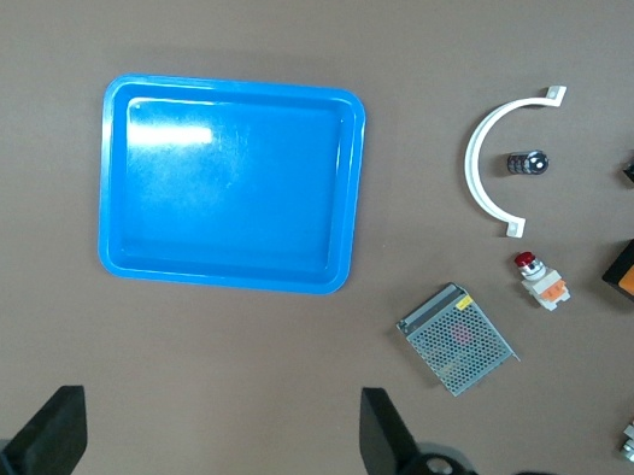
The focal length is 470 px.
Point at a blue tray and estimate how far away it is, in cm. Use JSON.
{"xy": [230, 176], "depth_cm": 63.1}
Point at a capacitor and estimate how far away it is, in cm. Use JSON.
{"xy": [522, 162], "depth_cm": 58.3}
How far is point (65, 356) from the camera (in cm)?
67.2
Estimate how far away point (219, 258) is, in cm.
64.7
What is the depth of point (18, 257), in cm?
65.3
